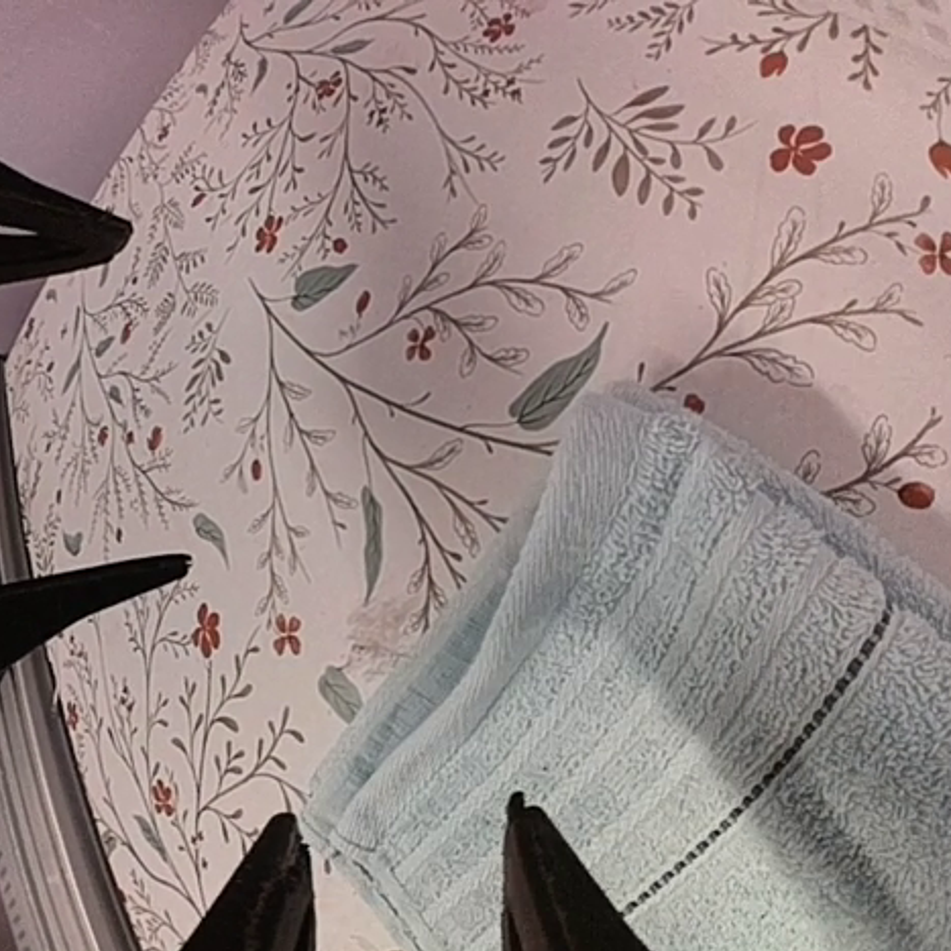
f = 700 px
How much approach distance remains between the fingertips and the pale blue terry towel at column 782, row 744?
0.5 inches
Is the pale blue terry towel within 2 inches of the gripper's line of approach?
No
